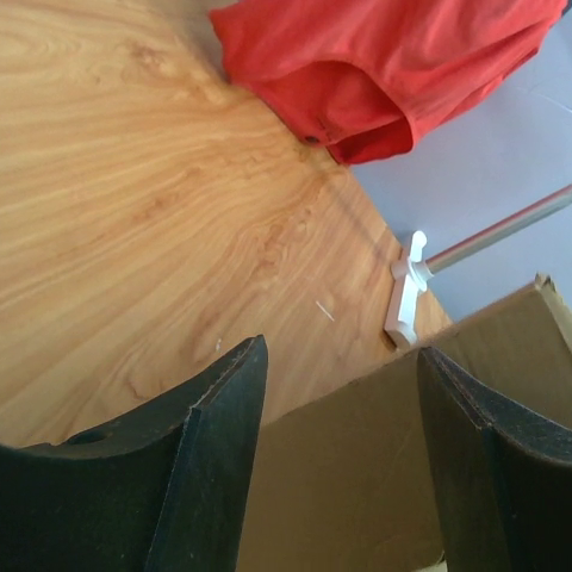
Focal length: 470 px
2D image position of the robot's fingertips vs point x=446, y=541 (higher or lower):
Higher.
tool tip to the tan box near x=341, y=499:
0.051 m.
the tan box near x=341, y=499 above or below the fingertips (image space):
Below.
